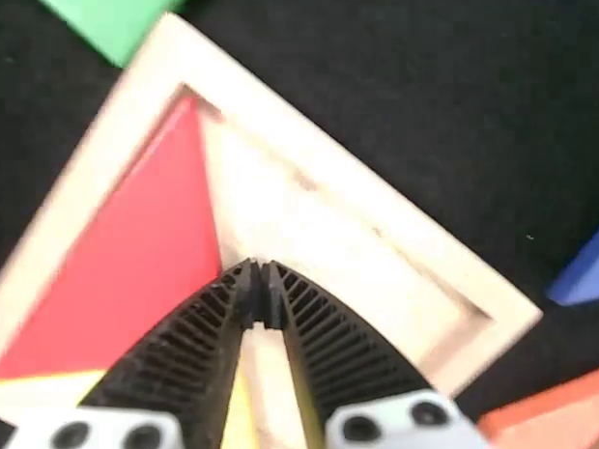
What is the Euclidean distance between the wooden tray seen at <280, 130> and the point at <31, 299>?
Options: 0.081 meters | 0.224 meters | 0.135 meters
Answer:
0.081 meters
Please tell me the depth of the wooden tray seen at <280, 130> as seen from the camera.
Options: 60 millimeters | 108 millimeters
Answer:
108 millimeters
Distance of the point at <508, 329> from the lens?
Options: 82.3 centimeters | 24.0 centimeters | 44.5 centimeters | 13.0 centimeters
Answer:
13.0 centimeters
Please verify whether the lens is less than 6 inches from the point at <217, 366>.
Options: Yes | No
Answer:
Yes
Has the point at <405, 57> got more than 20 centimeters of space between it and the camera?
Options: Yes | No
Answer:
No
